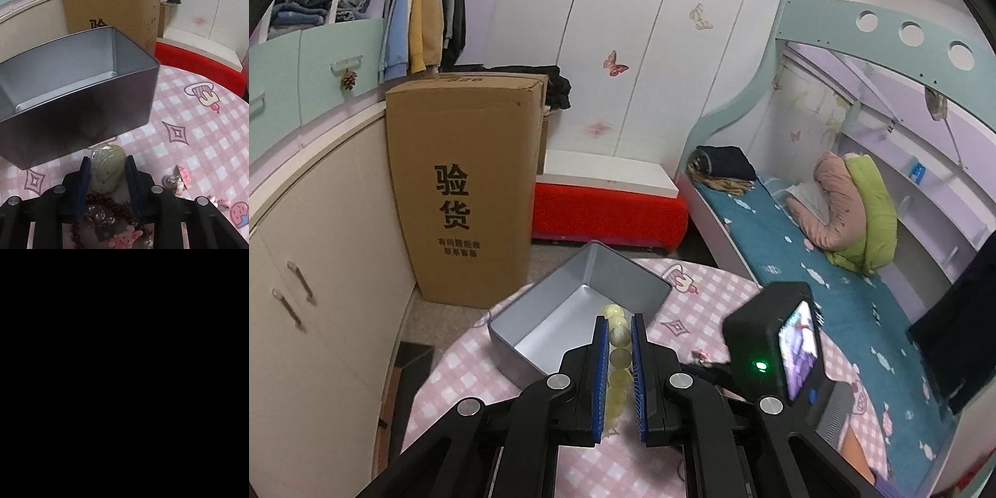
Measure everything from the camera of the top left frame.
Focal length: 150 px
Tell me the distance between the camera and the pink bear charm near <125, 237>.
A. 28.1 centimeters B. 8.8 centimeters C. 19.1 centimeters D. 13.0 centimeters

B.

Measure the open grey metal tin near <70, 95> to the pale green carved stone pendant near <106, 170>, straight line.
A. 1.5 centimeters B. 3.0 centimeters C. 6.2 centimeters D. 12.7 centimeters

C.

Which is more close to camera, the open grey metal tin near <70, 95> or the surface at <14, 33>?
A. the surface at <14, 33> B. the open grey metal tin near <70, 95>

B.

Measured from the camera, is the pale green carved stone pendant near <106, 170> farther than the surface at <133, 118>?
A. No B. Yes

A.

Determine whether the surface at <14, 175> is located at a distance greater than 5 centimeters from the camera.
A. No B. Yes

B.

Of the surface at <120, 137> and the surface at <108, 244>, is the latter farther from the camera?
A. No B. Yes

A.

Looking at this photo, would you say the surface at <2, 31> is nearer to the camera than the surface at <195, 3>?
A. No B. Yes

B.

